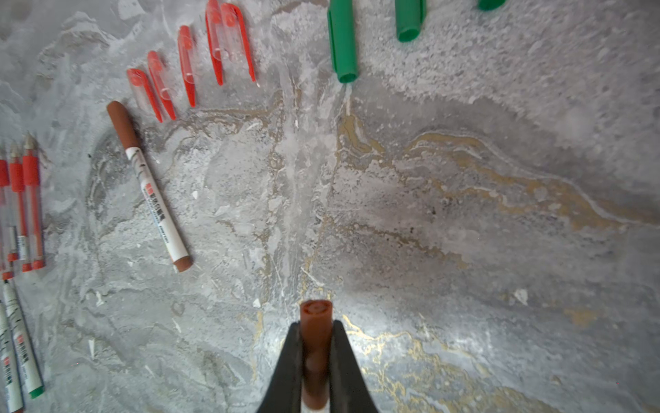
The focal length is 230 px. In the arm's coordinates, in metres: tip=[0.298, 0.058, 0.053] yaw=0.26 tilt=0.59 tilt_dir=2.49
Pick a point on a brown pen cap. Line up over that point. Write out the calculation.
Brown pen cap: at (317, 343)
Where the gripper would land: (338, 295)
Gap right in the picture ≈ 0.008 m (measured in the arm's xy plane; from this camera angle, the point appears left of the landing spot)
Gap up in the picture ≈ 0.006 m (measured in the arm's xy plane; from this camera angle, the point appears below the landing spot)
Picture right, in the arm's axes = (cos(yaw), sin(yaw)) = (cos(0.26), sin(0.26)) = (0.966, 0.257)
Picture up, in the arm's axes = (-sin(yaw), cos(yaw)) = (-0.257, 0.966)
Move = gap right × picture right + gap up × picture up = 0.008 × (0.966, 0.257) + 0.006 × (-0.257, 0.966) = (0.006, 0.008) m
Target = tip + move = (0.298, 0.058) + (0.006, 0.008) = (0.304, 0.066) m
Distance to move = √(0.006² + 0.008²) = 0.010 m
Lined up to begin with (within 0.02 m)? 0.010 < 0.02, so yes
